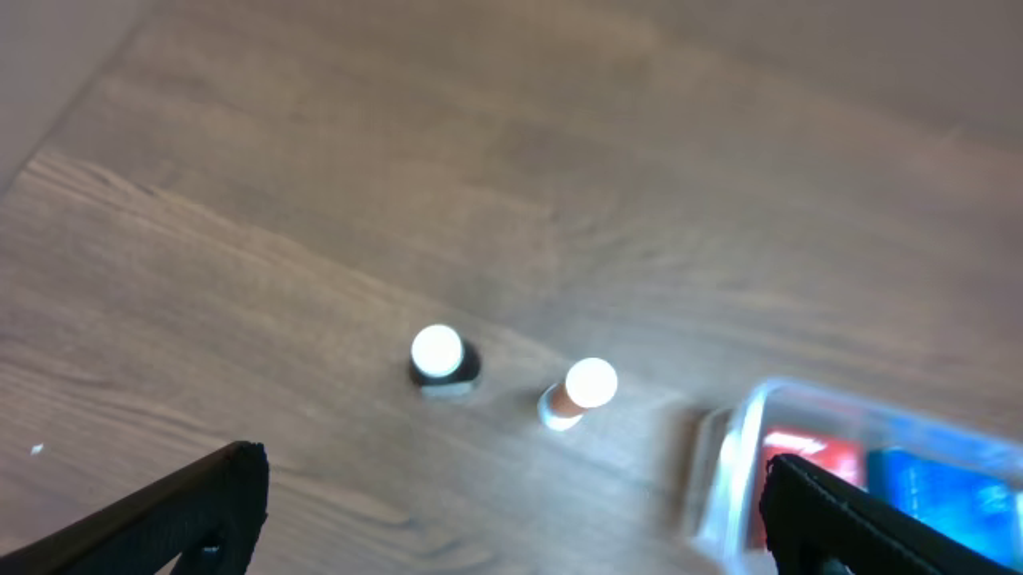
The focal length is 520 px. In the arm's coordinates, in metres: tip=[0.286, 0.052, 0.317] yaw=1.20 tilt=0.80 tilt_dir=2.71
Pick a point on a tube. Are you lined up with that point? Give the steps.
Tube: pixel (579, 392)
Going straight down, the gripper lands at: (488, 473)
Gap right in the image ≈ 0.049 m
Gap up in the image ≈ 0.044 m
Image right, in the arm's axes = (cos(yaw), sin(yaw)) = (cos(1.20), sin(1.20)) = (0.362, 0.932)
Image up, in the arm's axes = (-sin(yaw), cos(yaw)) = (-0.932, 0.362)
Move = gap right · image right + gap up · image up = 0.049 · (0.362, 0.932) + 0.044 · (-0.932, 0.362) = (-0.023, 0.062) m
Target = tip + move = (0.286, 0.052) + (-0.023, 0.062) = (0.263, 0.114) m
Distance to move = √((-0.023)² + 0.062²) = 0.066 m
Lined up (within 0.02 m)? 0.066 ≥ 0.02, so no
